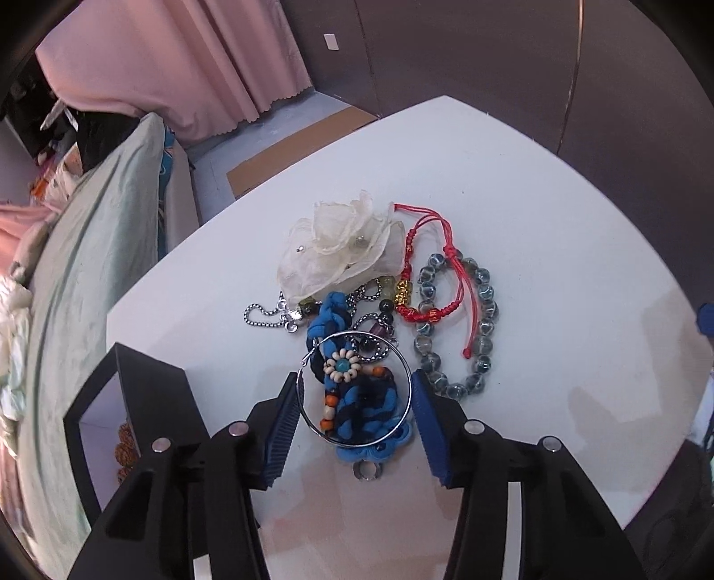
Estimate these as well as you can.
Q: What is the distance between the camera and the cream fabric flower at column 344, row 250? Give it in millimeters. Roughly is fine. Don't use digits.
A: one hundred twenty-seven millimetres
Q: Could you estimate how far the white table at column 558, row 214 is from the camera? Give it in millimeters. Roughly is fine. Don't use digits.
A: one hundred forty millimetres
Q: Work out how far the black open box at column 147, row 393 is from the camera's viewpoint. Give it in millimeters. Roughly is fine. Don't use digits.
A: one hundred four millimetres
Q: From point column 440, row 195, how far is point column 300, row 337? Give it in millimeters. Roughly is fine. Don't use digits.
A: one hundred twenty-seven millimetres
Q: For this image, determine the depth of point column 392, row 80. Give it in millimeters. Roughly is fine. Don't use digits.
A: seven hundred twenty-four millimetres
